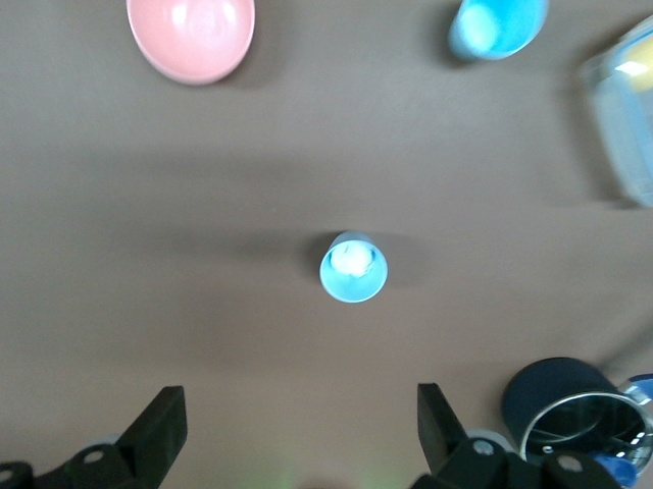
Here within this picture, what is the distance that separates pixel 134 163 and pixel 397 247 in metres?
0.36

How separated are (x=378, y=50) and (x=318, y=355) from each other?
413 mm

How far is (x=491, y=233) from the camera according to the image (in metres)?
0.52

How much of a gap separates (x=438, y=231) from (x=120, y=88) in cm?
43.4

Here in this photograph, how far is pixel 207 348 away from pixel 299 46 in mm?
429

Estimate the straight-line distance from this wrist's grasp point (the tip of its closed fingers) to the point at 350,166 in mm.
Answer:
369

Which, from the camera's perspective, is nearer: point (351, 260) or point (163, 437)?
point (163, 437)

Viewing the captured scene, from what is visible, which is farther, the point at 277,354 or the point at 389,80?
the point at 277,354

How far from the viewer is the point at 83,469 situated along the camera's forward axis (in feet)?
0.32

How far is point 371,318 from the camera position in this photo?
55.9 cm

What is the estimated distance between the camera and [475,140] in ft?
1.58

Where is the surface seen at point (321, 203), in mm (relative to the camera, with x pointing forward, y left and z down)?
(511, 9, -55)

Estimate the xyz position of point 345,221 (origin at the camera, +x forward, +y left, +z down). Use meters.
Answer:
(0.518, -0.021, -0.032)

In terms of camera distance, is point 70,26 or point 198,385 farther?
point 198,385

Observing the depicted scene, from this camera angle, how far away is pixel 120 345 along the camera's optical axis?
1.917 ft

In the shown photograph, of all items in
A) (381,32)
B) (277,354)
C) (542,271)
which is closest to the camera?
(381,32)

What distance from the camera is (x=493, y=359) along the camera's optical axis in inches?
22.54

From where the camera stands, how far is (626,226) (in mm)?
506

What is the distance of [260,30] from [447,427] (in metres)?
0.47

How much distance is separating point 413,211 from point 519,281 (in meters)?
0.18

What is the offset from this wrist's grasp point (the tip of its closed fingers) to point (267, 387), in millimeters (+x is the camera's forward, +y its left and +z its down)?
(434, 82, 156)

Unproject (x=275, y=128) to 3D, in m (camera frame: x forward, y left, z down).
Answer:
(0.484, 0.065, -0.144)

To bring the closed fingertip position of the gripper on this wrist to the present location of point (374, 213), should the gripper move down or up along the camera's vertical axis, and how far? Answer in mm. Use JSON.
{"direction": "up", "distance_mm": 102}

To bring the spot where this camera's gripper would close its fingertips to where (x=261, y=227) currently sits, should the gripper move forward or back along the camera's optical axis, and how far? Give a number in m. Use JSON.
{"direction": "forward", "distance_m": 0.359}

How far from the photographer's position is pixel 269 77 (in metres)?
0.47

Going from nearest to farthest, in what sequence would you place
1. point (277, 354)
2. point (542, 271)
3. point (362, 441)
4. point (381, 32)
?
point (381, 32), point (542, 271), point (277, 354), point (362, 441)

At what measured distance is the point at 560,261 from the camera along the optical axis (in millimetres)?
523
